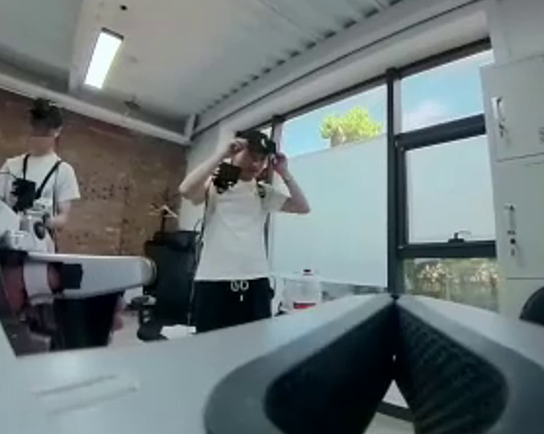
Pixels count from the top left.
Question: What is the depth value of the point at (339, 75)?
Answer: 243.0cm.

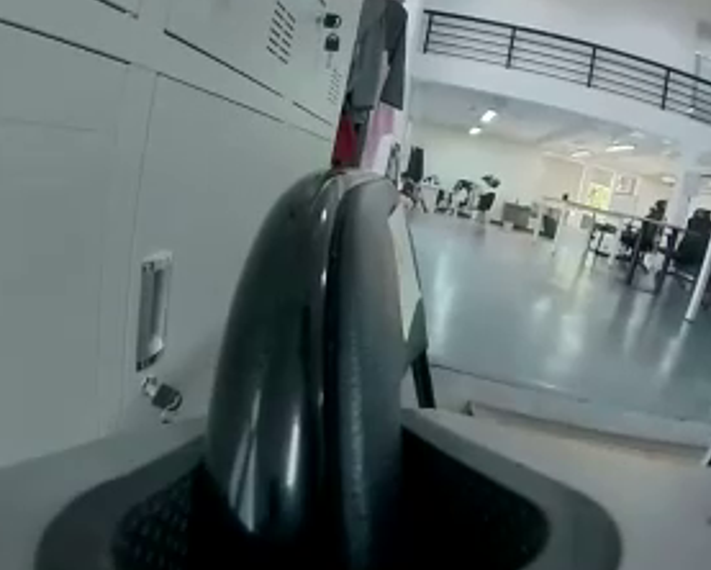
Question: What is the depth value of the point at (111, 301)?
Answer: 25.8cm.

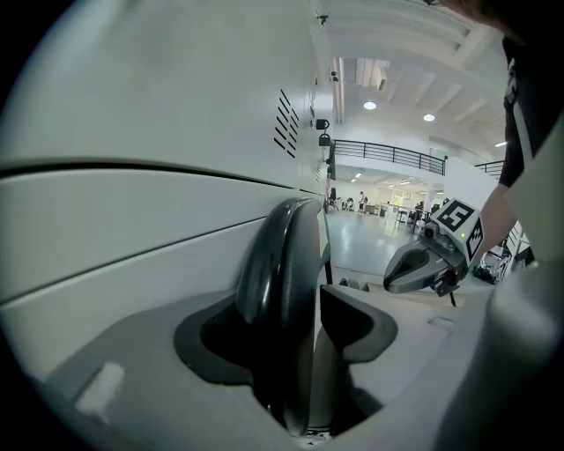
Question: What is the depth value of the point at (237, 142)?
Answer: 7.0cm.

